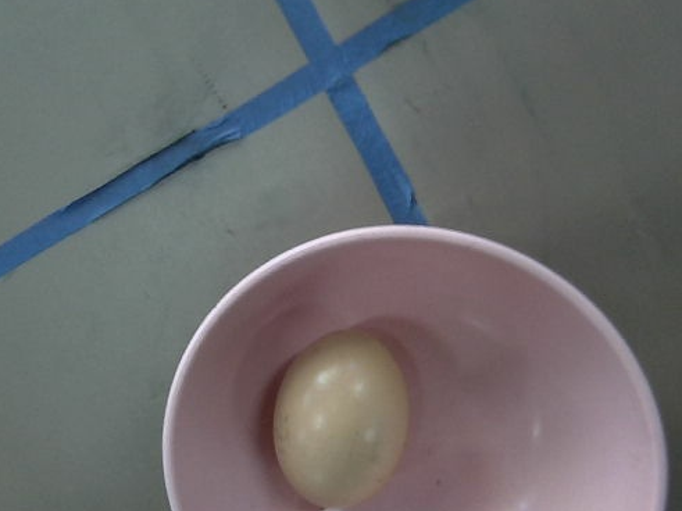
Quick one: is the egg under 3.4 in wide? (yes/no) Answer: yes
What's the range from the camera to the pink bowl in inches? Answer: roughly 8 in
camera to the egg distance pls
Give it in inches. Answer: roughly 8 in
